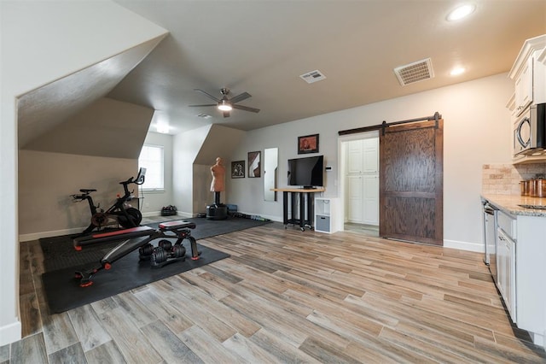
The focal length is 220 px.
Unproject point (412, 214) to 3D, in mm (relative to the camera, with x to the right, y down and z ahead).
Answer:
(2599, 596, 4086)

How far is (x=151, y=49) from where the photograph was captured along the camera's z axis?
257 cm

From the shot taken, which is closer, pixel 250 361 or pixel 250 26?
pixel 250 361

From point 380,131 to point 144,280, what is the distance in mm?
4669

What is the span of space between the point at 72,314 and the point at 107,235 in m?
0.96

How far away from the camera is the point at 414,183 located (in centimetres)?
408

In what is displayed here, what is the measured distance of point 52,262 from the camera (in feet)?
10.4

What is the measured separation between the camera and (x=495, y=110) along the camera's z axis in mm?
3408

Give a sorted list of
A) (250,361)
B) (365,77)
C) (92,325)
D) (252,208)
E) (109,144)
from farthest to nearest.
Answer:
(252,208) > (109,144) > (365,77) > (92,325) > (250,361)

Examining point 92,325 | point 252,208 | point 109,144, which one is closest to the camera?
point 92,325

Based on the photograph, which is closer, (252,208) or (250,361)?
(250,361)

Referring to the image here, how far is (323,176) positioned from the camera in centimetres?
530

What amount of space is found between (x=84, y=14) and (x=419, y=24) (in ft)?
10.5

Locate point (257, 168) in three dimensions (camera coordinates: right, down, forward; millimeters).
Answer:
(-491, -411, 6824)

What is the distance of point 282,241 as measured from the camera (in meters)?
4.23

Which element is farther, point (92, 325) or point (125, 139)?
point (125, 139)

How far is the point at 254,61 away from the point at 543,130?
3180 millimetres

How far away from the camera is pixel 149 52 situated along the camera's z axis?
265cm

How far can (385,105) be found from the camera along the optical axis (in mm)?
4422

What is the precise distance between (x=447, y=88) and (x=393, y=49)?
1.81 metres

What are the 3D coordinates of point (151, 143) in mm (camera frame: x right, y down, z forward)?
(-4086, -1305, 7371)

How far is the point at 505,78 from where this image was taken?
10.9 feet

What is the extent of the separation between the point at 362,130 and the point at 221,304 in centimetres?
421
